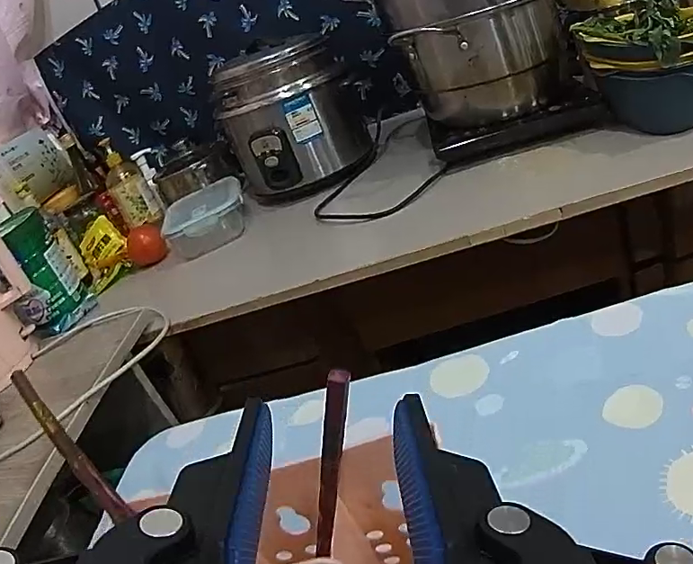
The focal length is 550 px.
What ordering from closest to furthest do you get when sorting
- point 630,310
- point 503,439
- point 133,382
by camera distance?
point 503,439
point 630,310
point 133,382

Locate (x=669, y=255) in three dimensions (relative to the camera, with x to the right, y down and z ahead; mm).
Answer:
(503, -40, 765)

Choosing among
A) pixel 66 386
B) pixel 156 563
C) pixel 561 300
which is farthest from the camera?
pixel 561 300

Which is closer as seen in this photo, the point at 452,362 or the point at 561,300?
the point at 452,362

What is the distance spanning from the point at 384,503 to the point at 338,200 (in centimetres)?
67.5

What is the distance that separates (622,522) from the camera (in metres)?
0.300

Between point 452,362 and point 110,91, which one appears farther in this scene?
point 110,91

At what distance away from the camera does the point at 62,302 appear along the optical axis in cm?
86.3

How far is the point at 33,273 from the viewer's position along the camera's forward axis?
82.0 cm

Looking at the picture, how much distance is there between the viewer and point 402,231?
0.721 meters

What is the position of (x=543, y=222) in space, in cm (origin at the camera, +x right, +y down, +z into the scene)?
(23.3, -7.0, 62.9)

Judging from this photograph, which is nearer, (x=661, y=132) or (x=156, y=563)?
(x=156, y=563)

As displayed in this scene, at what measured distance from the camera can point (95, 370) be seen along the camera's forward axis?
25.32 inches

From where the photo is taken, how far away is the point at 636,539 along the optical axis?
0.284 metres

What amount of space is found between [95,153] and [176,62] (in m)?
0.284

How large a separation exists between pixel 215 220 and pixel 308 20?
1.643 feet

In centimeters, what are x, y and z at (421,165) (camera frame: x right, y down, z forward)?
(12.3, -19.0, 90.0)

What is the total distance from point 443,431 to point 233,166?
870 mm

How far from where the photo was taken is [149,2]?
3.496 feet

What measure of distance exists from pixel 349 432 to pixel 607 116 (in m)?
0.625

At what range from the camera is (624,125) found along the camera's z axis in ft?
2.456

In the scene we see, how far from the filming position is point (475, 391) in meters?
0.464

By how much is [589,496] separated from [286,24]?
3.485 feet
